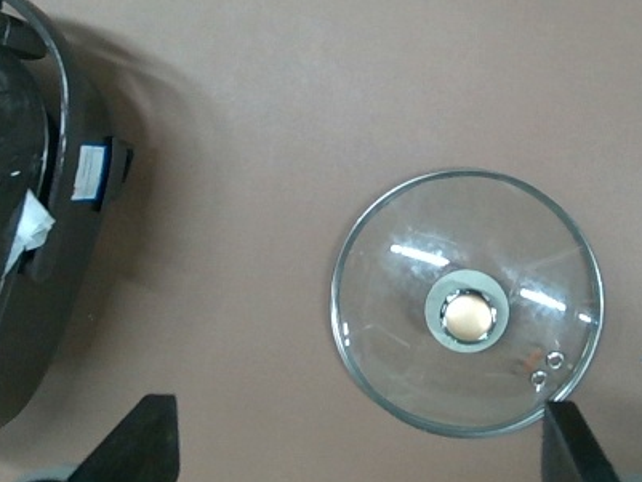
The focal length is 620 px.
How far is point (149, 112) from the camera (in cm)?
57.5
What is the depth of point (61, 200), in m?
0.446
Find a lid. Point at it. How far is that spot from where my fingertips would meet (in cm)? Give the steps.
Where the fingertips would meet: at (361, 433), depth ≈ 16.4 cm
Lid: at (466, 300), depth ≈ 49.9 cm
Ahead = object depth - fingertip depth = 49.9 - 16.4 = 33.5 cm
Right of the fingertips ≈ 6.3 cm
Down from the fingertips ≈ 1.9 cm
Total distance = √(ahead² + right² + down²) = √(33.5² + 6.3² + 1.9²) = 34.1 cm
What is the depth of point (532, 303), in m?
0.555
